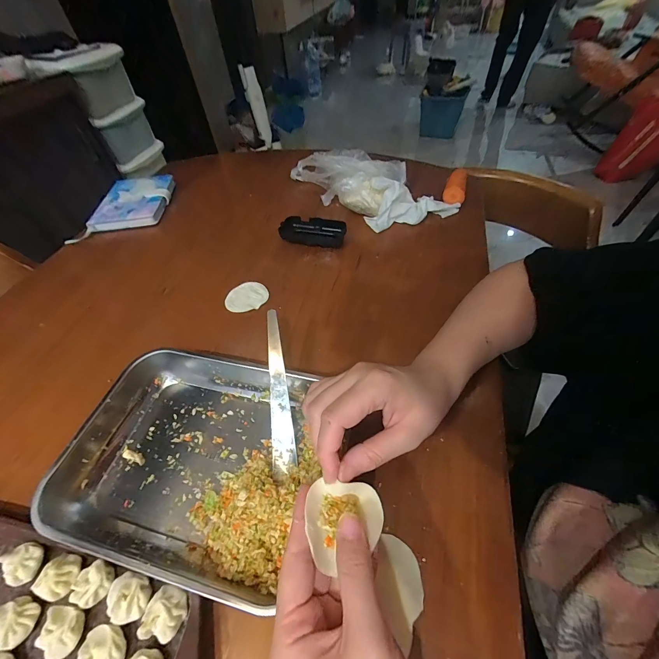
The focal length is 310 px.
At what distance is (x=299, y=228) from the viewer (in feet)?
1.768

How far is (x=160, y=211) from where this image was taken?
0.626 metres

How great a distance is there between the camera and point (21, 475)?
328 millimetres

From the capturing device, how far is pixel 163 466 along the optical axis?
0.313 metres

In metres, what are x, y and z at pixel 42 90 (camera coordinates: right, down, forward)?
(-1.059, -0.881, 1.148)

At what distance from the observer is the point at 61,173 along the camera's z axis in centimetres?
127.3

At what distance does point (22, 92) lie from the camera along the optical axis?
111.0 centimetres

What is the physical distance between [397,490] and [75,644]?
0.879 feet

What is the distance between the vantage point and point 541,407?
434mm

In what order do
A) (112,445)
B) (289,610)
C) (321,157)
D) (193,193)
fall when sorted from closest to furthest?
(289,610) < (112,445) < (321,157) < (193,193)

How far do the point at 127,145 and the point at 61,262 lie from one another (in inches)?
50.68

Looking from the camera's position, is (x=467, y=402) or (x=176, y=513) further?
(x=467, y=402)

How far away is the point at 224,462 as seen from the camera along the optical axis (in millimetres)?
310

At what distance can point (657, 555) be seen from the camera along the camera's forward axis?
20.1 centimetres

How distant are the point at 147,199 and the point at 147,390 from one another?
45.7cm

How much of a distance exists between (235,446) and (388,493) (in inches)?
6.17

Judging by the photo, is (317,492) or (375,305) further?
(375,305)

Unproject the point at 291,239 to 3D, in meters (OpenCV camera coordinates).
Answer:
(-0.065, -0.153, 0.530)

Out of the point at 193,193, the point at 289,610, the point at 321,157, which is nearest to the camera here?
the point at 289,610

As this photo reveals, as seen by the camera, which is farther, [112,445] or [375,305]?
[375,305]

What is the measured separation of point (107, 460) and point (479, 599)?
14.03 inches

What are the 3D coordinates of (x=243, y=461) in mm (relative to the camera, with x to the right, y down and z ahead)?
(-85, 131, 309)

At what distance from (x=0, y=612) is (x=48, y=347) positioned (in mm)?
316
